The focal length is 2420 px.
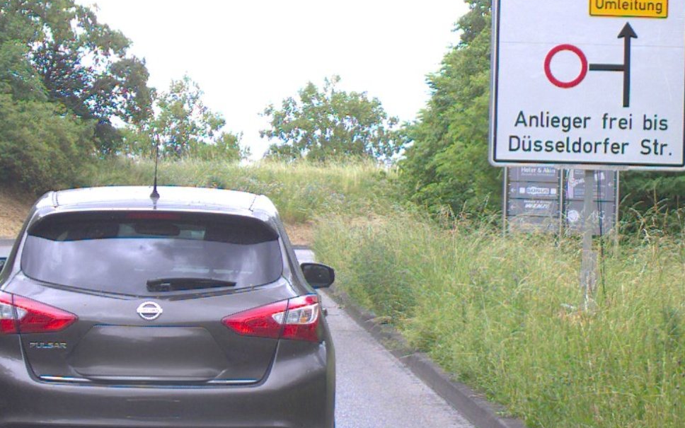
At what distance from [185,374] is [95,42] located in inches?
2582

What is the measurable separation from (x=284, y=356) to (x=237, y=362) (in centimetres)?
21

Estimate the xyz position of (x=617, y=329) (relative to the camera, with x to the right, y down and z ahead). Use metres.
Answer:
(1.50, 0.63, 13.33)

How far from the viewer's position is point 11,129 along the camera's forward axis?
68.9 metres

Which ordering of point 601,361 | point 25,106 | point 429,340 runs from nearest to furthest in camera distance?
point 601,361 < point 429,340 < point 25,106

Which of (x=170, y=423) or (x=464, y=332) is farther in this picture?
(x=464, y=332)

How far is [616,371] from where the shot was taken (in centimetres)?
1265

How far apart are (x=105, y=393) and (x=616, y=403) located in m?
2.93

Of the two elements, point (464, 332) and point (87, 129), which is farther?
point (87, 129)

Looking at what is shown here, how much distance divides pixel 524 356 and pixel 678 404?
489 cm

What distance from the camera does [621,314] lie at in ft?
43.8

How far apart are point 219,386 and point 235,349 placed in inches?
7.1

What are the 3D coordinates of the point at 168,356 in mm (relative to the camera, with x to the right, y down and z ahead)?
(-770, 631, 10751)

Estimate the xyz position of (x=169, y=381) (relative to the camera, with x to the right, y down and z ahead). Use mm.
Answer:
(-768, 741, 10759)

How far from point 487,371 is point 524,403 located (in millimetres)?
1546

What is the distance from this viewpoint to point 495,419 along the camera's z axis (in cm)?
1559

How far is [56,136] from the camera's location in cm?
6855

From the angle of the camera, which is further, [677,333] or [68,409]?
[677,333]

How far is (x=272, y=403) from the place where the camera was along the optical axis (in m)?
10.8

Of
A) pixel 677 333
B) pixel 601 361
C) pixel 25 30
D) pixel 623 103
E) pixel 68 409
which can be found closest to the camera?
pixel 68 409

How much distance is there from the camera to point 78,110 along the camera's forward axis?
233 ft

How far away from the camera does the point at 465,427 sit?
16064 mm

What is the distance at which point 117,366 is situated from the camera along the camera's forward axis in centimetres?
1076
